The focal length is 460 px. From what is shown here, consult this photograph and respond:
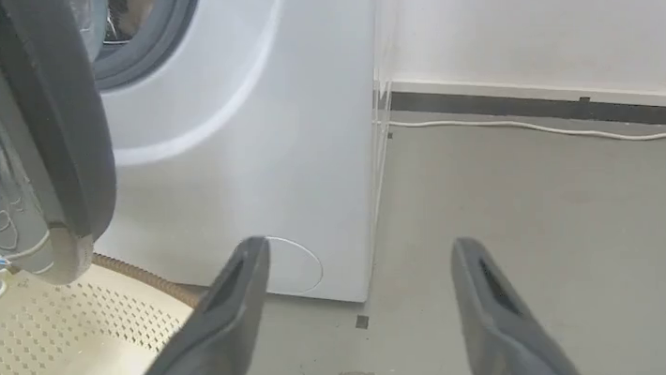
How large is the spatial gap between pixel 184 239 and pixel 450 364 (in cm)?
36.9

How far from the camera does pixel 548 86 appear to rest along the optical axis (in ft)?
3.032

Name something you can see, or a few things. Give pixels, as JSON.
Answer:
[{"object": "door", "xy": [68, 108]}]

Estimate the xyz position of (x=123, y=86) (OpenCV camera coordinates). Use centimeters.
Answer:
(-20.5, -9.8, 46.2)

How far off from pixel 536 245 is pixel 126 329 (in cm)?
60.2

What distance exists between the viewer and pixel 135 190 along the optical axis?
52.6 cm

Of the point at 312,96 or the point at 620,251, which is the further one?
the point at 620,251

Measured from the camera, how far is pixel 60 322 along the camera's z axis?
56.1 cm

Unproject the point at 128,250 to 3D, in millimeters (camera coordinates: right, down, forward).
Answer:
(-269, 83, 602)

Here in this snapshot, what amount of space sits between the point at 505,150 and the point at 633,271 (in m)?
0.329

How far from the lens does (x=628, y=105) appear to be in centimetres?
90.7

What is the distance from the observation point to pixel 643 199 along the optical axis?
2.529ft

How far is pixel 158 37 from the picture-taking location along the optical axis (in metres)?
0.421

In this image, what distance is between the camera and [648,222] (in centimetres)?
72.9

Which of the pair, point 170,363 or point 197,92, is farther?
point 197,92

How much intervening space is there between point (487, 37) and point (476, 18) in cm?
4.5

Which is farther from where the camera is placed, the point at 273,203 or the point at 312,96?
the point at 273,203

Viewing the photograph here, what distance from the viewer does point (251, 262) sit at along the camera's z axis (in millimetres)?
101
